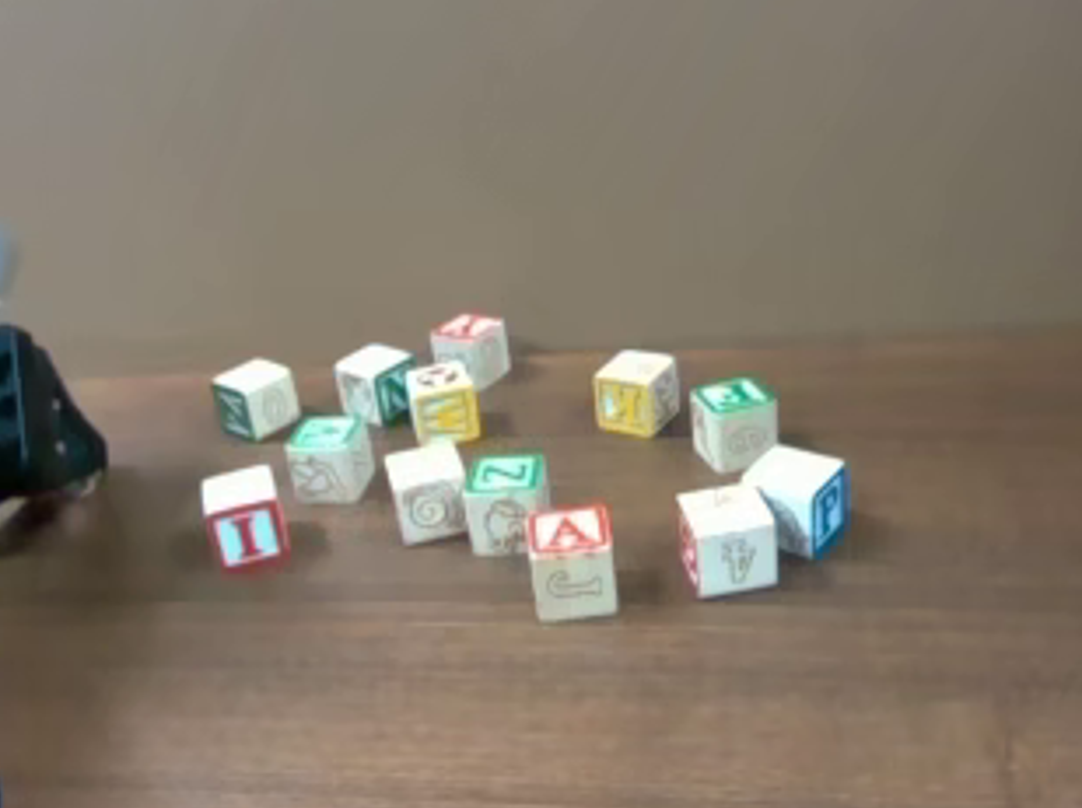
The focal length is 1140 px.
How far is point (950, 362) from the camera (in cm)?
57.8
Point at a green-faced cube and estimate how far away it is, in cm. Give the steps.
Location: (505, 491)
Endpoints: (505, 456), (505, 554)
Span in pixels = 554 - 456 = 98 px
True span ~ 4.0 cm
Distance = focal length * true span / span in pixels = 1140 * 4.0 / 98 = 46.5 cm
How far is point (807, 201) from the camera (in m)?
0.590
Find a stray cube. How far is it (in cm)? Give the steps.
Location: (803, 480)
Endpoints: (779, 445), (831, 540)
Span in pixels = sqrt((831 - 779)**2 + (540 - 445)**2) = 108 px
True span ~ 4.3 cm
Distance = focal length * true span / span in pixels = 1140 * 4.3 / 108 = 45.4 cm
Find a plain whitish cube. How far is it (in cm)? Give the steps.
Location: (733, 554)
Endpoints: (720, 487), (737, 591)
Span in pixels = sqrt((737 - 720)**2 + (591 - 487)**2) = 105 px
True span ~ 3.9 cm
Distance = focal length * true span / span in pixels = 1140 * 3.9 / 105 = 42.3 cm
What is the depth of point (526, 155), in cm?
59.9
